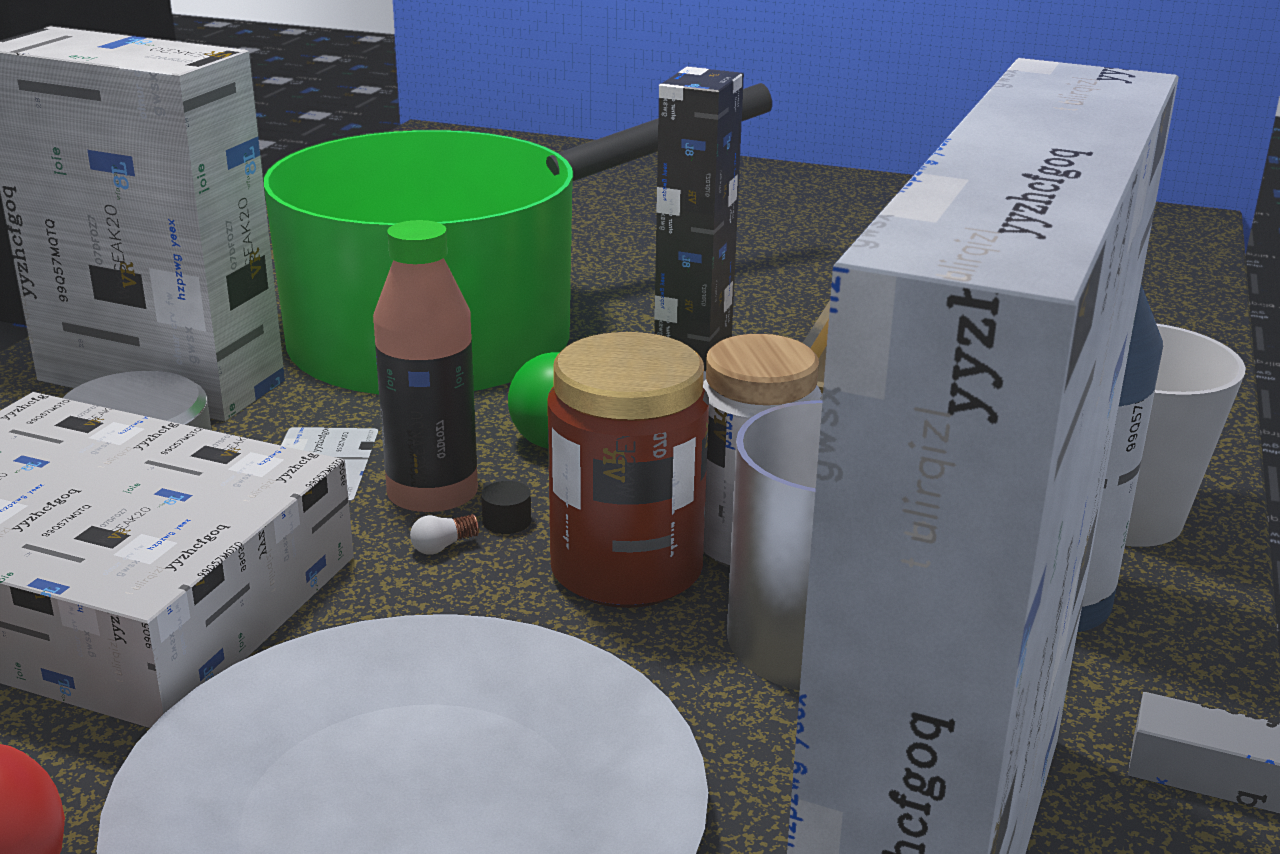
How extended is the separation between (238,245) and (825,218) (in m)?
0.54

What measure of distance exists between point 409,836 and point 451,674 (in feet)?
0.32

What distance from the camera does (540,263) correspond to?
93.1cm

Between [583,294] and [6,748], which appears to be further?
[583,294]

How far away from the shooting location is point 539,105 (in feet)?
4.72

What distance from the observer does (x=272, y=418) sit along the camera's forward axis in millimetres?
898

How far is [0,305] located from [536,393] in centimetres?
265.2

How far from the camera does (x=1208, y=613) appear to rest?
0.72 meters

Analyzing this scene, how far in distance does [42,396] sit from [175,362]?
0.354ft

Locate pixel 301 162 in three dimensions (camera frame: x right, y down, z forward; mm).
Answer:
(-231, -180, 1001)

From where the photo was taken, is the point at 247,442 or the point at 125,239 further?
the point at 125,239

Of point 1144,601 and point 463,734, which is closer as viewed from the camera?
point 463,734

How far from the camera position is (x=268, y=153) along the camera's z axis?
425.0cm

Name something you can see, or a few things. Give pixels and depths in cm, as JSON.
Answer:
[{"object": "cap", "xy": [506, 507], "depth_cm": 77.5}, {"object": "box", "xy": [139, 212], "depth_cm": 84.7}]

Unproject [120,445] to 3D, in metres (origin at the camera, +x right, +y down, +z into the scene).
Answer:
(-0.263, 0.009, 0.742)

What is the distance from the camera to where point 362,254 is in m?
0.88

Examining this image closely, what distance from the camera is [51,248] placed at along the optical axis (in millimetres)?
886

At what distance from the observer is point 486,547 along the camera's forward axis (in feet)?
2.53
